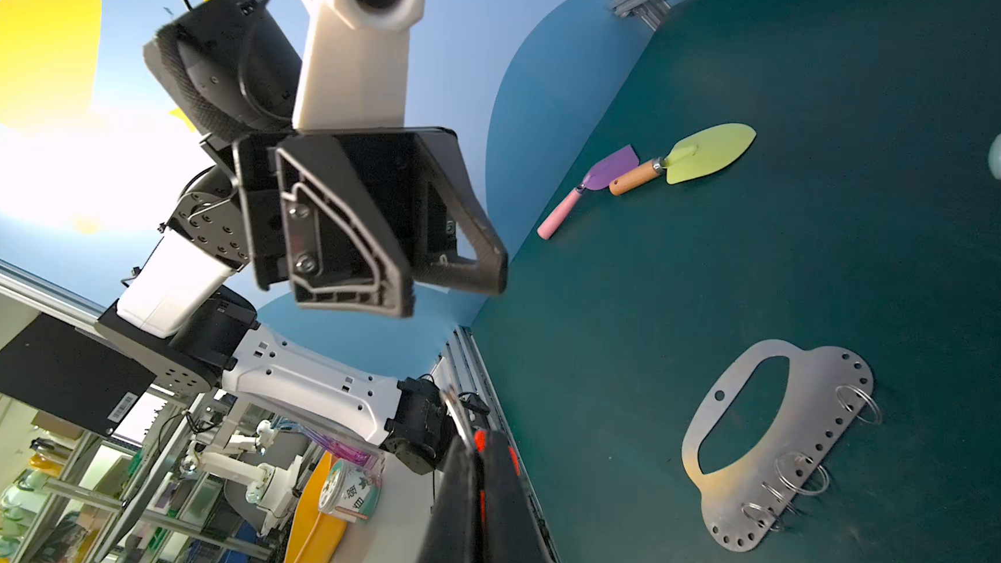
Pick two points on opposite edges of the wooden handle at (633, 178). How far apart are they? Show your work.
True size ≈ 7.1 cm
Endpoints: (610, 190), (656, 167)
Size in pixels = √((656 − 610)² + (190 − 167)²) = 51 px
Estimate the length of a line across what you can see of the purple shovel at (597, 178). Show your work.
True size ≈ 19.8 cm
Endpoints: (537, 229), (633, 150)
Size in pixels = √((633 − 537)² + (229 − 150)²) = 124 px
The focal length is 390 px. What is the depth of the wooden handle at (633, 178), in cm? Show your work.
Distance from the camera = focal length × true size / size in pixels = 390 × 7.1 / 51 = 54.3 cm
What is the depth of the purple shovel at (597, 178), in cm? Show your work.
Distance from the camera = focal length × true size / size in pixels = 390 × 19.8 / 124 = 62.3 cm
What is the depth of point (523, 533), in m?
0.064
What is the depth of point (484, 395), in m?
0.616
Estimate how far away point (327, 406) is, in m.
0.439
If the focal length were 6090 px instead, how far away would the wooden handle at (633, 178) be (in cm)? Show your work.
Distance from the camera = focal length × true size / size in pixels = 6090 × 7.1 / 51 = 847.8 cm
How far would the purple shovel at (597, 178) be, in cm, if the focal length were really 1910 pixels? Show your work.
Distance from the camera = focal length × true size / size in pixels = 1910 × 19.8 / 124 = 305.0 cm
